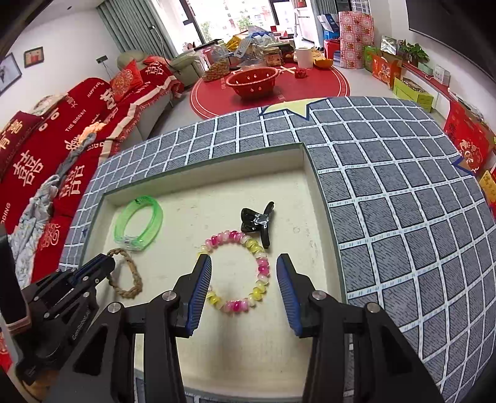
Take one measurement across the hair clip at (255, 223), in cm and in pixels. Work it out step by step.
Actual size ~ 2.4 cm
Edge pixels: (241, 222), (268, 225)
Apparent size = sqrt((268 - 241)**2 + (225 - 222)**2) = 27 px
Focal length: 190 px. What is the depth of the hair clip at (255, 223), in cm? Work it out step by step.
Distance from the camera = focal length * actual size / apparent size = 190 * 2.4 / 27 = 16.9 cm
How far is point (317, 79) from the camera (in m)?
0.554
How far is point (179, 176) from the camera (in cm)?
21.0
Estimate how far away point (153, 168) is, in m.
0.284
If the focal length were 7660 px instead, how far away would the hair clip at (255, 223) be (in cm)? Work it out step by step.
Distance from the camera = focal length * actual size / apparent size = 7660 * 2.4 / 27 = 680.9 cm
